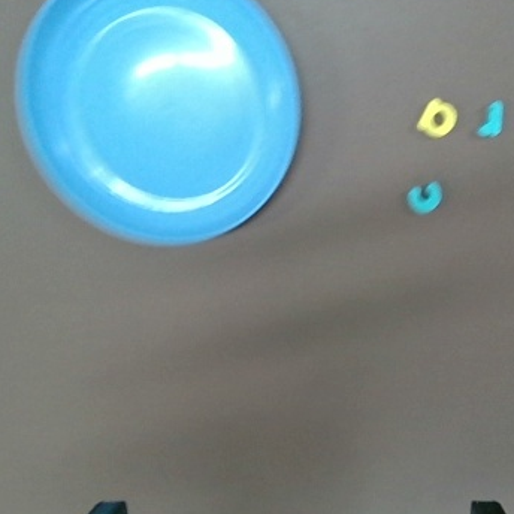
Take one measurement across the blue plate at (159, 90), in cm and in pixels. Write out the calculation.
Physical size ≈ 20.1 cm
Edge pixels: (17, 100), (299, 100)
Apparent size = 299 - 17 = 282 px
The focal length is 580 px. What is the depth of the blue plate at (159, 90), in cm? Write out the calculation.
Distance from the camera = focal length · physical size / apparent size = 580 · 20.1 / 282 = 41.3 cm
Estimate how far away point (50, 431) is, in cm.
51.6
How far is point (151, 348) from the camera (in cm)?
49.7
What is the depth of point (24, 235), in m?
0.460
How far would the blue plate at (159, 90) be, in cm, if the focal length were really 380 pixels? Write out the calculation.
Distance from the camera = focal length · physical size / apparent size = 380 · 20.1 / 282 = 27.1 cm
